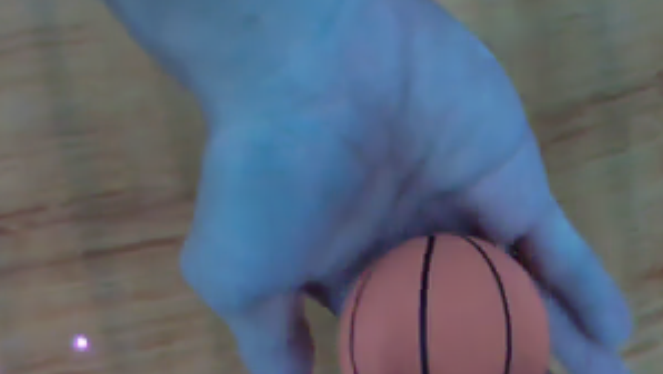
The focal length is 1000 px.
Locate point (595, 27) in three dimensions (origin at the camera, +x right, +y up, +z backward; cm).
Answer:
(9.8, 6.0, -36.5)

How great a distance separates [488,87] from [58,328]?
237 mm

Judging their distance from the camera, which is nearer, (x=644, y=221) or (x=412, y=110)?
(x=412, y=110)

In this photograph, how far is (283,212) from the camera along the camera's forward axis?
23.2 centimetres

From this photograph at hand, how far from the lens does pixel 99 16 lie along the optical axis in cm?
38.8

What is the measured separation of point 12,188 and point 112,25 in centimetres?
7.3

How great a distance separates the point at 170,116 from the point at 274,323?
6.20 inches

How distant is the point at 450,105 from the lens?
0.767 ft

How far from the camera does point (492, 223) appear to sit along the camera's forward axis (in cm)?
25.2

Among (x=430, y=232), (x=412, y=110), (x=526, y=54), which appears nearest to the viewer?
(x=412, y=110)

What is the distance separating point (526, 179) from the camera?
250 mm

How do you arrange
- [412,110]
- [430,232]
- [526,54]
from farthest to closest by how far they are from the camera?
[526,54] → [430,232] → [412,110]

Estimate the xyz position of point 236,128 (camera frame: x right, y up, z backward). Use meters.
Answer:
(-0.021, 0.013, -0.228)

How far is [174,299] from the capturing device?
15.91 inches

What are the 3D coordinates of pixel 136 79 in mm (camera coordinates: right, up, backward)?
(-72, 40, -390)

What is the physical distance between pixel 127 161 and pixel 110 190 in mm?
13

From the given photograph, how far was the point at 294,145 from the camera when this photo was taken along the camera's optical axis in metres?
0.227

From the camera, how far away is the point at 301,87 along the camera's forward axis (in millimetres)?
223

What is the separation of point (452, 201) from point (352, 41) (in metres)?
0.051

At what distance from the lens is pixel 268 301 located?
0.246 metres

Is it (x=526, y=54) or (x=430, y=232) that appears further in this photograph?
(x=526, y=54)

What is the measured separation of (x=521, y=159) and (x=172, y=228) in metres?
0.187
